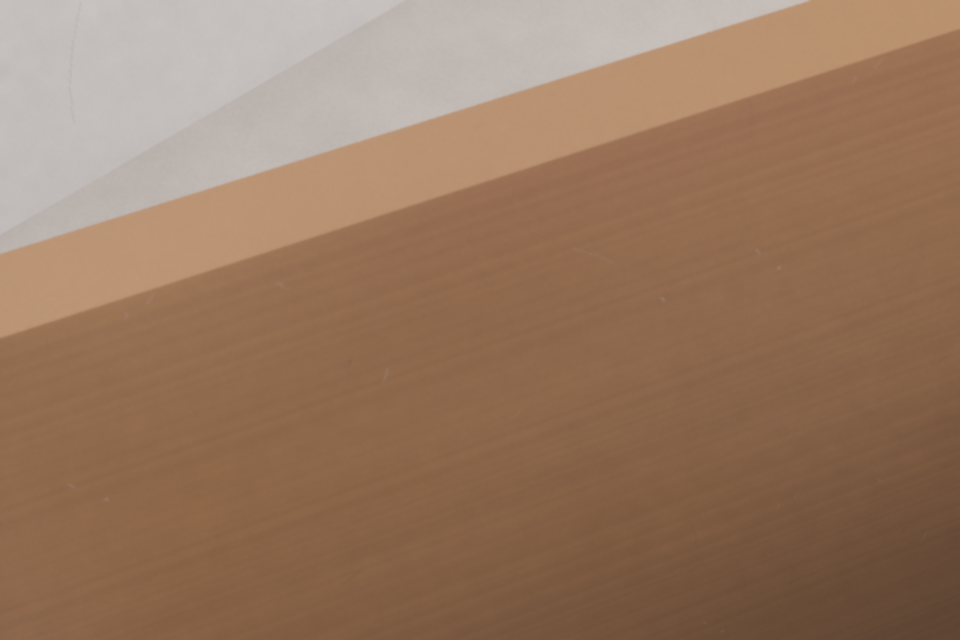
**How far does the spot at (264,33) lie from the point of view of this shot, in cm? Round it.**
About 61 cm.

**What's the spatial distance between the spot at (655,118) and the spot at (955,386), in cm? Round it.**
About 11 cm.

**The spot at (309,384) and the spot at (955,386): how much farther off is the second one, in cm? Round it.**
About 8 cm.

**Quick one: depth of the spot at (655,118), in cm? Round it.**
About 31 cm.

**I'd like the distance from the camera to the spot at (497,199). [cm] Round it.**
About 31 cm.

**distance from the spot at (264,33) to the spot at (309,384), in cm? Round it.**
About 30 cm.

